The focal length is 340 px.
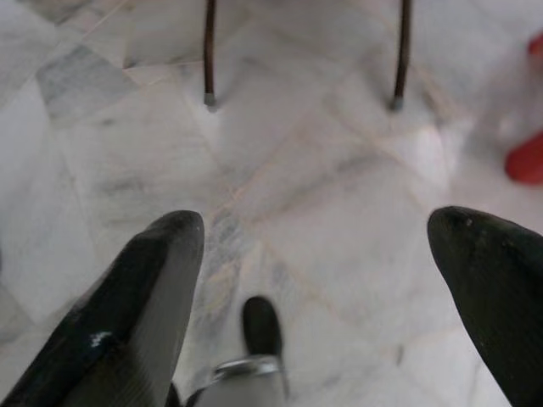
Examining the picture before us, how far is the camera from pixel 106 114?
83.4cm

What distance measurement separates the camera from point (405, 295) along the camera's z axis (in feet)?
2.081

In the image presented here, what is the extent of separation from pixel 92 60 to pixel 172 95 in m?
0.246

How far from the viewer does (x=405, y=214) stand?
26.25 inches

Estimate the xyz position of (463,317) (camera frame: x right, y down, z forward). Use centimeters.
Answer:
(4.9, 3.0, 8.8)

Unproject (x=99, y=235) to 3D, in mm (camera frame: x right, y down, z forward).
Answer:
(-368, 77, 745)

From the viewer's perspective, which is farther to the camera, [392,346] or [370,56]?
[370,56]

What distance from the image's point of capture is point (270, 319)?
644mm

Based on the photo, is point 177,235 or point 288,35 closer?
point 177,235

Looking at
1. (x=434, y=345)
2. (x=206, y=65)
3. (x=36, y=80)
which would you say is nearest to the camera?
(x=434, y=345)

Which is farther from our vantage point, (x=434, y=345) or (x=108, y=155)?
(x=108, y=155)

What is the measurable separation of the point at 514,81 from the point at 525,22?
16.8cm

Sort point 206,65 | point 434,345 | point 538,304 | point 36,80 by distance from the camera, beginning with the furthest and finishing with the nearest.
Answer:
point 36,80 → point 206,65 → point 434,345 → point 538,304

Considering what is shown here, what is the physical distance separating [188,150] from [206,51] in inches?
8.66

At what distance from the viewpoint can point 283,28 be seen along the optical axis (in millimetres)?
851

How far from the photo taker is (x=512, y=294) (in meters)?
0.068

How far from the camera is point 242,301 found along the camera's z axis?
66.2 centimetres

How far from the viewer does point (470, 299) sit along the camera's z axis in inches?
3.24

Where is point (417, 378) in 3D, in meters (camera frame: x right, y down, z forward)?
(0.260, 0.315, 0.604)

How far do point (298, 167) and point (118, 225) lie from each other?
1.325 feet

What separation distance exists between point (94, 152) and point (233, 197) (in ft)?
1.201

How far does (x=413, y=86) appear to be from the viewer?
741mm

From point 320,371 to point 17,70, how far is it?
40.29 inches
